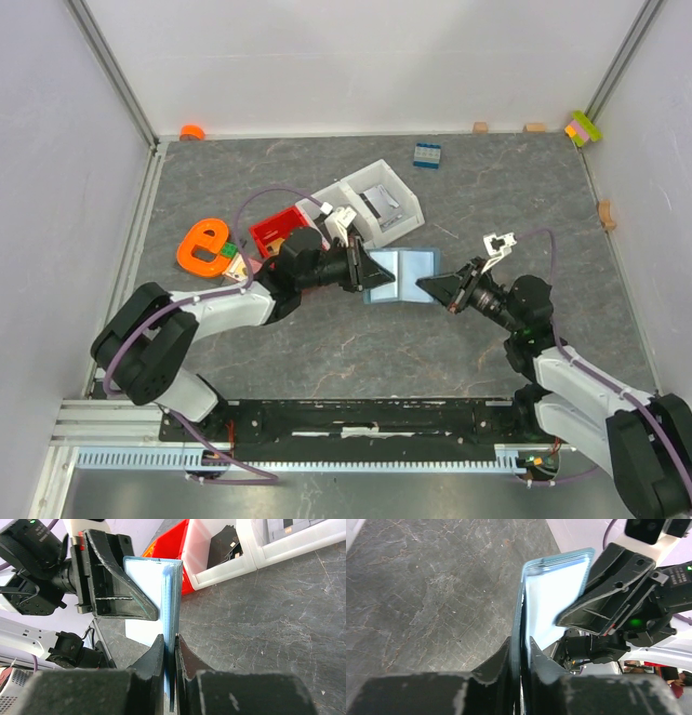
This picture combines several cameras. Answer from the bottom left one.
L/R of the holder at (148, 586) w.r.t. gripper: left
gripper approach offset of the holder at (148, 586): 6 cm
